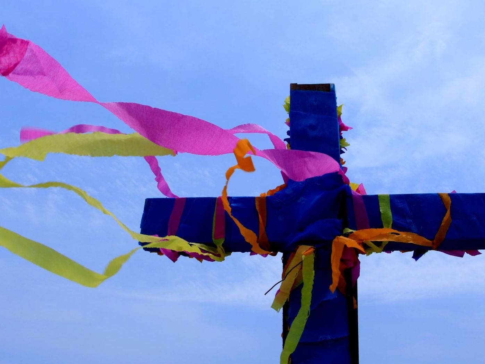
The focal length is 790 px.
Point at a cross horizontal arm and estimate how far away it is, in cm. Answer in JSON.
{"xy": [326, 216], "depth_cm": 163.5}
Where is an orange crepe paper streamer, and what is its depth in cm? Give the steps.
Location: (385, 238)
Opposite edges: (330, 259), (450, 218)
Size in pixels = √((450 - 330)² + (259 - 218)²) = 127 px
True size ≈ 25.5 cm
Distance = focal length × true size / size in pixels = 790 × 25.5 / 127 = 158.6 cm
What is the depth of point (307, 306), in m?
1.56
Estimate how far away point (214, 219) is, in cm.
166.7
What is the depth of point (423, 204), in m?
1.66
